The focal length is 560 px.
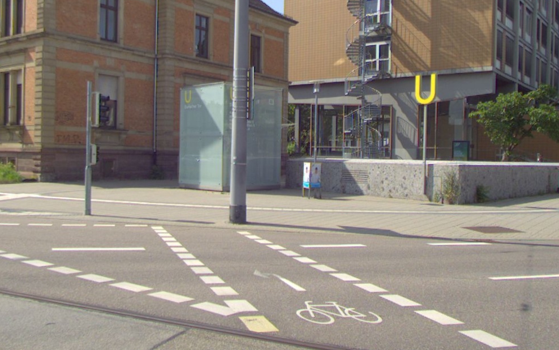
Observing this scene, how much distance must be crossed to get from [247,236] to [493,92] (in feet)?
135

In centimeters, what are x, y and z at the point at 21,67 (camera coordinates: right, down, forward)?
(-1251, -499, 2609)

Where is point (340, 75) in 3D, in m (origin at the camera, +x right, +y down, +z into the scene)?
(5.05, -8.04, 47.40)

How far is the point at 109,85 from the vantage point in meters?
28.0

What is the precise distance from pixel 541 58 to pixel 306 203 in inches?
1789

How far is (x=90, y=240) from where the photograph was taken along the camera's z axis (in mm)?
9863

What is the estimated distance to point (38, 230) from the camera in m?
11.0

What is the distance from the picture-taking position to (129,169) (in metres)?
28.9

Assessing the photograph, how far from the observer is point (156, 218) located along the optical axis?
13.8 metres

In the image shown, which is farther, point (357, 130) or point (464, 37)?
point (357, 130)

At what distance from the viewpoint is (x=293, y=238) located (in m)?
11.4

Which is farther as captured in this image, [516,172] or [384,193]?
[516,172]

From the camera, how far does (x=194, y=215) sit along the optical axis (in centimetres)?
1455

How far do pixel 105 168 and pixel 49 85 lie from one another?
16.3 feet

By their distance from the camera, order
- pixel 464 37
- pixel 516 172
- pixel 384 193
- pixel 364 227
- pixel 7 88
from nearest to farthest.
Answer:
pixel 364 227
pixel 384 193
pixel 516 172
pixel 7 88
pixel 464 37

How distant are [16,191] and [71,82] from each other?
28.0 feet

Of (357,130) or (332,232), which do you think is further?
(357,130)

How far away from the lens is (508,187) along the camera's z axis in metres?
22.7

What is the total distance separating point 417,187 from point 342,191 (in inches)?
128

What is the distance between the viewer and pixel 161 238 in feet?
34.5

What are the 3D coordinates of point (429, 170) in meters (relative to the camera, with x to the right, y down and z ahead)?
(5.31, -0.15, 20.63)

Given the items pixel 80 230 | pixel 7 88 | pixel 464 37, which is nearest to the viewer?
pixel 80 230

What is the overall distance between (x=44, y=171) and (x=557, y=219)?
20.3 m
